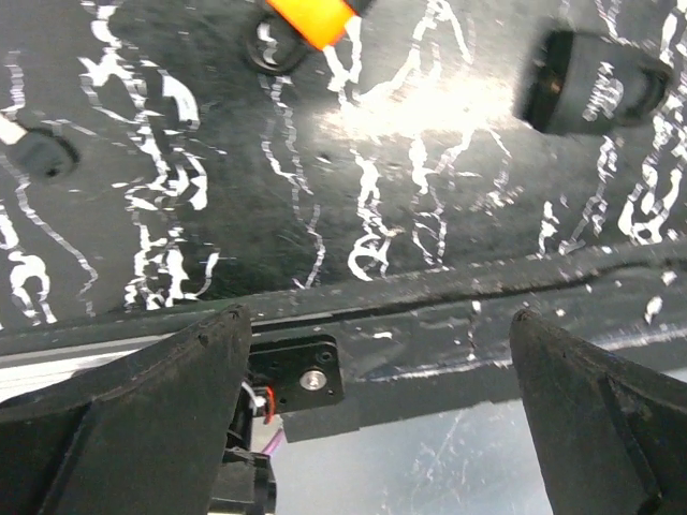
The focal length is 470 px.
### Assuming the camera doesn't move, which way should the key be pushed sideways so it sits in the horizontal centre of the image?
Right

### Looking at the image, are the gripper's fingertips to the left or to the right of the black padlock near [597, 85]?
Left

